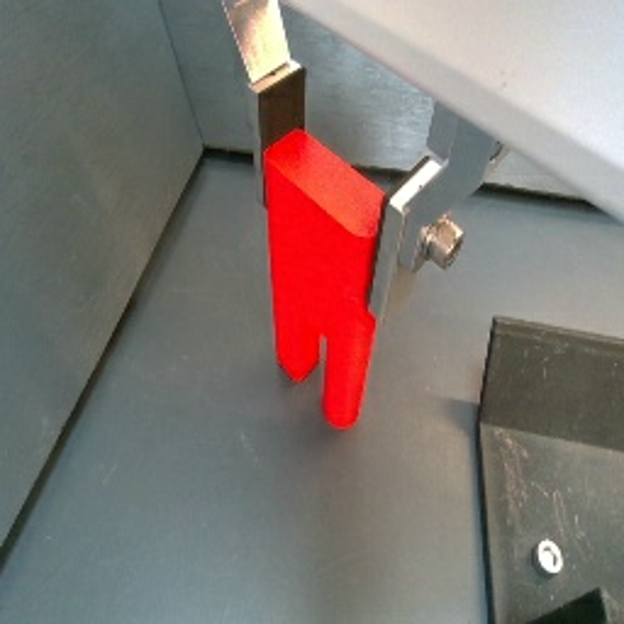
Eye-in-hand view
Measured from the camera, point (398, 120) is 28.4 centimeters away.
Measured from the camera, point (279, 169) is 14.5 centimeters away.
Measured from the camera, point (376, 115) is 28.7 centimeters away.
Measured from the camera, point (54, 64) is 22.8 centimeters away.
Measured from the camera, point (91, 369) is 20.7 centimeters away.
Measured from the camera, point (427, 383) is 20.9 centimeters away.
